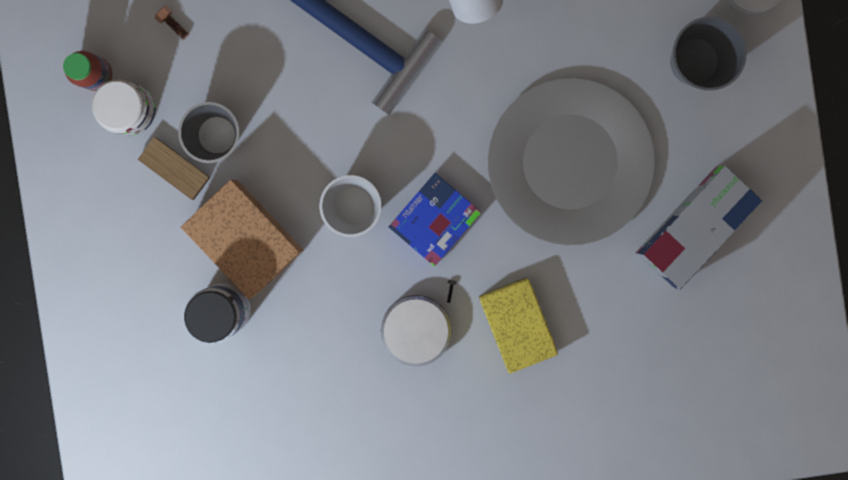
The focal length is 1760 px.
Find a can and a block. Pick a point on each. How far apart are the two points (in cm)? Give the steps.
Can: pixel (416, 330), depth ≈ 211.2 cm
Block: pixel (173, 168), depth ≈ 212.1 cm
Difference across the image ≈ 35.2 cm
Depth difference = 212.1 - 211.2 = 0.9 cm
Distance = sqrt(difference across the image^2 + depth difference^2) = sqrt(35.2^2 + 0.9^2) = 35.2 cm
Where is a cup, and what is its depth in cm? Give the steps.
Pixel: (350, 206)
Opposite edges: (350, 175), (350, 236)
Span in pixels = 236 - 175 = 61 px
Physical span ≈ 7.2 cm
Distance from the camera = focal length * physical span / span in pixels = 1760 * 7.2 / 61 = 207.7 cm
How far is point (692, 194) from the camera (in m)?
2.12
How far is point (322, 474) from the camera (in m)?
2.15
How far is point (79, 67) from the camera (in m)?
2.02
